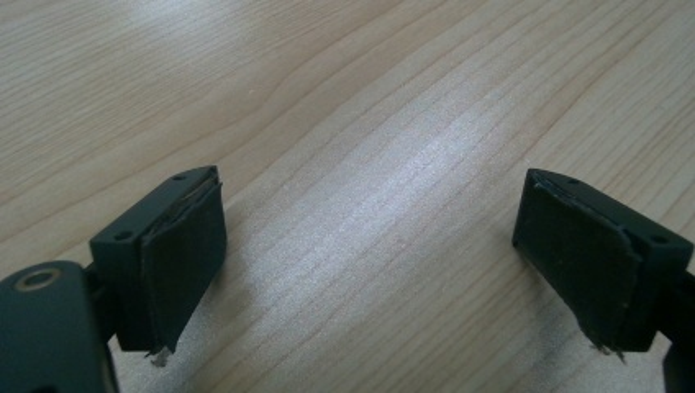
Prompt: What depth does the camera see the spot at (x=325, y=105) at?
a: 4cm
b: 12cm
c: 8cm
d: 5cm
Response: b

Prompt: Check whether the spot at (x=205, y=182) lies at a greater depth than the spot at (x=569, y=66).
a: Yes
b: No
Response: b

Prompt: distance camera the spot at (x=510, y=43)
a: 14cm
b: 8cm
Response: a

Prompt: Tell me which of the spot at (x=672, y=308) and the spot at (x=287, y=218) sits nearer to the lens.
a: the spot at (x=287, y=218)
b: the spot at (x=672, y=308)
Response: b

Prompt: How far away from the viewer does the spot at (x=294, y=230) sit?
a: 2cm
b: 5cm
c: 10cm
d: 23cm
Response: c

